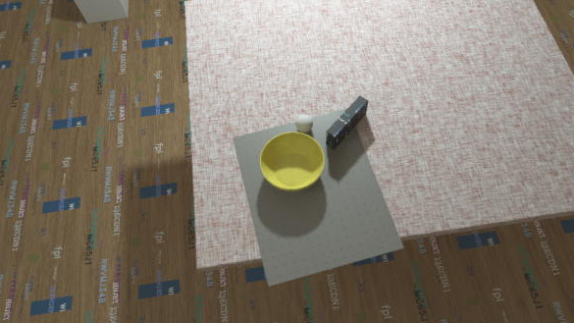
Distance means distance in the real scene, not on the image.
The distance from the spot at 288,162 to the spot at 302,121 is 10.7 cm.
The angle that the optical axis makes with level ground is 63 degrees.
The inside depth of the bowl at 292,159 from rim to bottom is 5.1 cm.
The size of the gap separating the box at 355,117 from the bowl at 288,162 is 3.3 cm.
